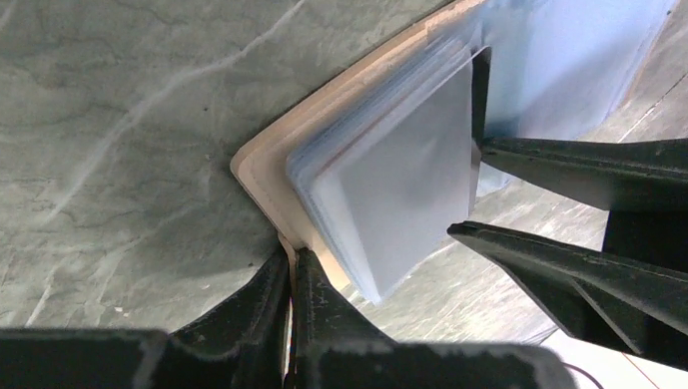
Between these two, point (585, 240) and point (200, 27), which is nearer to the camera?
point (200, 27)

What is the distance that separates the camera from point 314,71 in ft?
0.332

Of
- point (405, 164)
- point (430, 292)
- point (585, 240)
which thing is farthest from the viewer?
point (585, 240)

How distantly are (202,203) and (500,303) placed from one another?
36.9cm

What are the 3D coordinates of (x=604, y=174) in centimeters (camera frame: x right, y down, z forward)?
(8.0, -0.6, 13.9)

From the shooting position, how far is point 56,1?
6.4cm

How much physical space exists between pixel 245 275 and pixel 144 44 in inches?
3.50

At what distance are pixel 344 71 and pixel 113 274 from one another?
0.265 feet

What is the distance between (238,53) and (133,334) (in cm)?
6.8

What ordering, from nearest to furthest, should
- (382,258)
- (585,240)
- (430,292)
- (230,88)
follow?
(230,88)
(382,258)
(430,292)
(585,240)

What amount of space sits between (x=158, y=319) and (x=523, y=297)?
406 millimetres

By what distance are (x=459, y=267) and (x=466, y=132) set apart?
152 millimetres

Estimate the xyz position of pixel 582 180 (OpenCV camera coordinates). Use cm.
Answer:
(7.9, -0.5, 14.9)

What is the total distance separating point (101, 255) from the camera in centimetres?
10.4

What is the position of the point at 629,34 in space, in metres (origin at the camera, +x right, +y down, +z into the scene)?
(0.093, -0.052, 0.148)

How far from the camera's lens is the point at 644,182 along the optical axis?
138 mm

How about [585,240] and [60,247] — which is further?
[585,240]

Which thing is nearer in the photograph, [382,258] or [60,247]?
[60,247]

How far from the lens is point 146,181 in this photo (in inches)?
3.78

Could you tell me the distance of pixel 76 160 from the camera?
8.3 cm

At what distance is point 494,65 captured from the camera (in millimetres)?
122

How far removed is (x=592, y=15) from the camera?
129mm

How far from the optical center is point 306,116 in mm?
105
